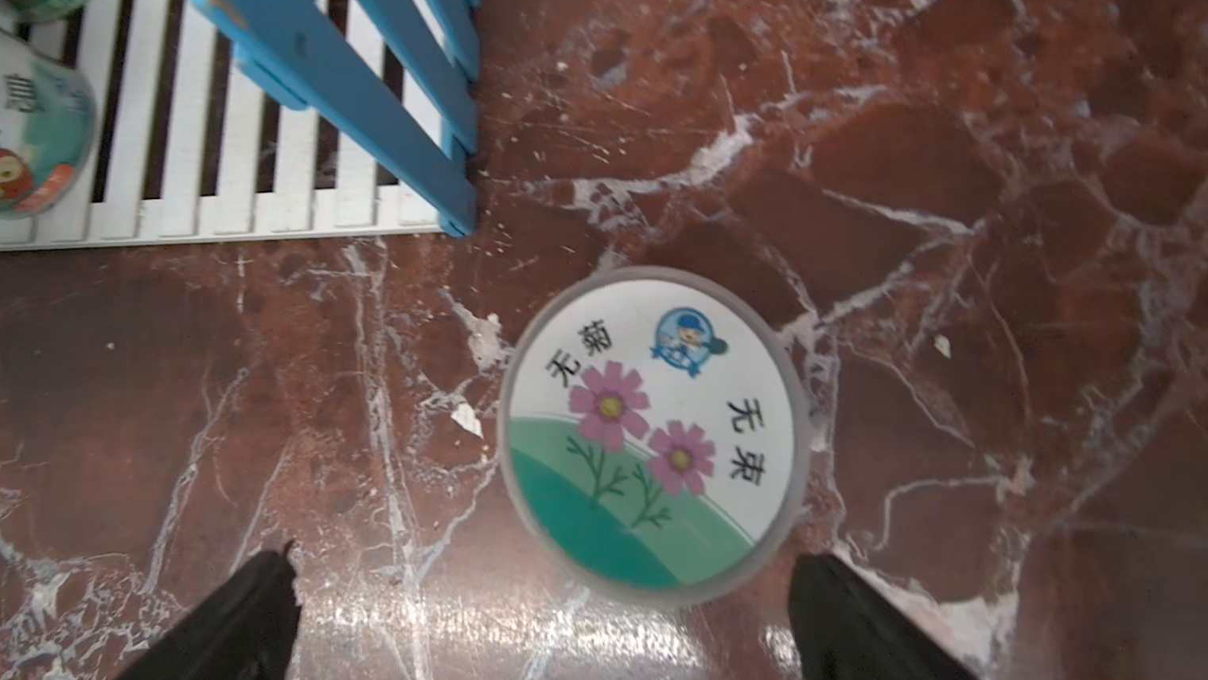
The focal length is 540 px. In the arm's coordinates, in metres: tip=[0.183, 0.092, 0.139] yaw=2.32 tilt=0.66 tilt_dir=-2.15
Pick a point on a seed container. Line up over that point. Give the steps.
Seed container: at (652, 429)
Going straight down, the gripper lands at: (581, 503)
Offset right in the image ≈ 0.019 m
Offset up in the image ≈ 0.019 m
Image right, in the arm's axes = (cos(yaw), sin(yaw)) = (cos(2.32), sin(2.32)) = (-0.681, 0.732)
Image up, in the arm's axes = (-sin(yaw), cos(yaw)) = (-0.732, -0.681)
Move = offset right × image right + offset up × image up = 0.019 × (-0.681, 0.732) + 0.019 × (-0.732, -0.681) = (-0.027, 0.001) m
New position = tip + move = (0.183, 0.092) + (-0.027, 0.001) = (0.156, 0.093) m
Distance to move = √((-0.027)² + 0.001²) = 0.027 m
Lined up to begin with (within 0.02 m)? 0.027 ≥ 0.02, so no
